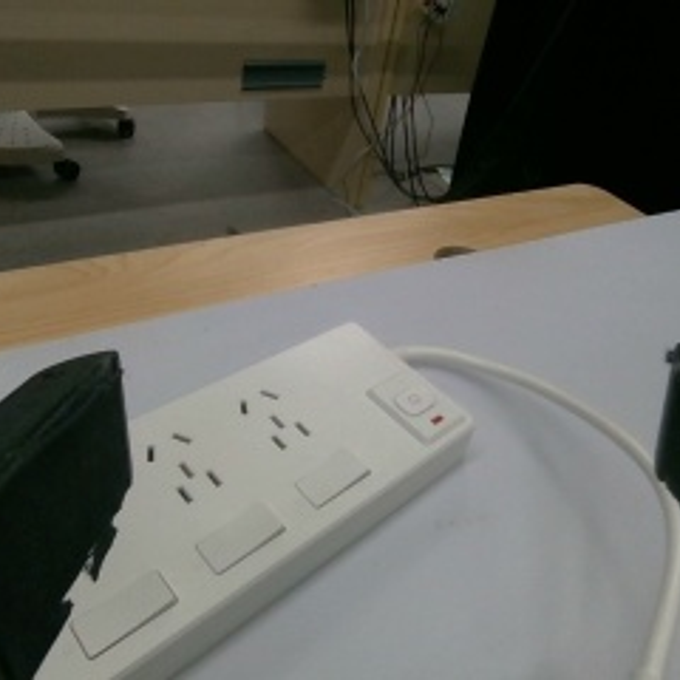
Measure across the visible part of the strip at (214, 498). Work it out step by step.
Physical span ~ 8.7 cm
Endpoints: (151, 413), (283, 590)
Span in the image = sqrt((283 - 151)**2 + (590 - 413)**2) = 221 px
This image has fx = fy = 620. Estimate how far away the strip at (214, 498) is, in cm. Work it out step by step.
Distance = focal length * physical span / span in the image = 620 * 8.7 / 221 = 24.4 cm
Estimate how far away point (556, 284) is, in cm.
42.5
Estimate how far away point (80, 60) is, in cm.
120.5
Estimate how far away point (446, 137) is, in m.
1.77
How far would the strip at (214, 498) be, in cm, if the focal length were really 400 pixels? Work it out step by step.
Distance = focal length * physical span / span in the image = 400 * 8.7 / 221 = 15.7 cm
